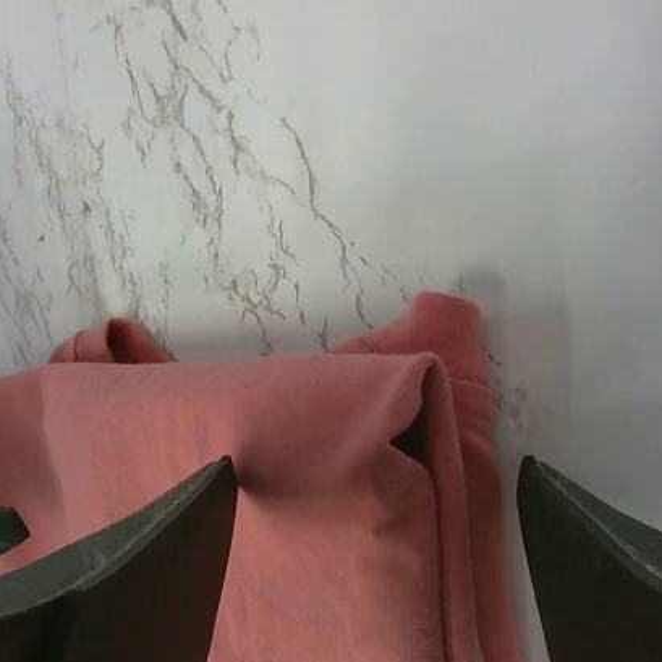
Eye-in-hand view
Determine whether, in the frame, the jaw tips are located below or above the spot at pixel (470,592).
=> above
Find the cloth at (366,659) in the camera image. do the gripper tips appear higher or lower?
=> higher
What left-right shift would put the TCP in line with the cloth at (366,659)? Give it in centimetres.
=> 0.2 cm to the left
